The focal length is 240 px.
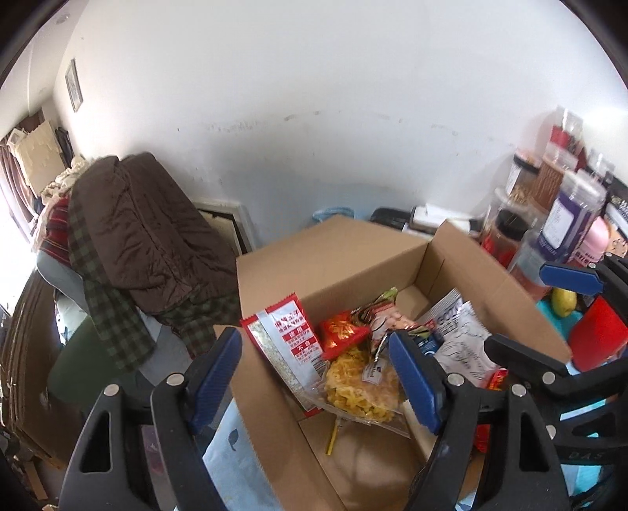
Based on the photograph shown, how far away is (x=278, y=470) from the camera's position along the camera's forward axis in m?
0.12

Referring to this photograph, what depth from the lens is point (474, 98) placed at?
0.26m

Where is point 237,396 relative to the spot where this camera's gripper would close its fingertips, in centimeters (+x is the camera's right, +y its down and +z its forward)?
(-5.3, 5.8, 1.6)

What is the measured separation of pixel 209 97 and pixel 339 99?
363mm

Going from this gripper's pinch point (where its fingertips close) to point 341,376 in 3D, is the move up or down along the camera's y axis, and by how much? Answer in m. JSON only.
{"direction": "down", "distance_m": 0.068}

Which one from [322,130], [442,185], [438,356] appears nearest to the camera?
[438,356]

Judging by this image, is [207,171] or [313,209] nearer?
[313,209]

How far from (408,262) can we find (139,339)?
62.1cm

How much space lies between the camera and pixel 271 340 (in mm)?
220

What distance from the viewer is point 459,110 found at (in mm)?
294

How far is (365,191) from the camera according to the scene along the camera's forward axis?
0.51m

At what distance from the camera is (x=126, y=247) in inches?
17.83

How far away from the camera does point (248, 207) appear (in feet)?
2.40

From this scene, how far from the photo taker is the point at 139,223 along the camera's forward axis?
1.608ft

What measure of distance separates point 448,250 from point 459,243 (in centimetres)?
1.9

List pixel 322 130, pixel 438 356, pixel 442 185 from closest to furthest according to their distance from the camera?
pixel 438 356 → pixel 442 185 → pixel 322 130

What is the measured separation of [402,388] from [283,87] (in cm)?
55.7

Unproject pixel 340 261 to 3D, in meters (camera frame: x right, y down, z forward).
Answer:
(0.032, -0.005, 0.281)

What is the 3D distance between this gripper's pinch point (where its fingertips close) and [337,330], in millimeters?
111

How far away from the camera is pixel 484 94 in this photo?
24.7cm

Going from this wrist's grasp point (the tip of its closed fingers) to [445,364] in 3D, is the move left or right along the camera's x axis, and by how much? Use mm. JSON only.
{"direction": "right", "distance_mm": 120}

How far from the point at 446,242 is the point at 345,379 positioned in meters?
0.19

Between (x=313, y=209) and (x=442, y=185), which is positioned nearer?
(x=442, y=185)

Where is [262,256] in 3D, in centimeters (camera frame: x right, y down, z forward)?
(-8.5, -1.6, 39.8)

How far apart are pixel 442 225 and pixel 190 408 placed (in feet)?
0.92

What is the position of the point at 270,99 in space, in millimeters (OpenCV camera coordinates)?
(-95, -370, 437)

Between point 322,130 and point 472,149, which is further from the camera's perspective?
point 322,130
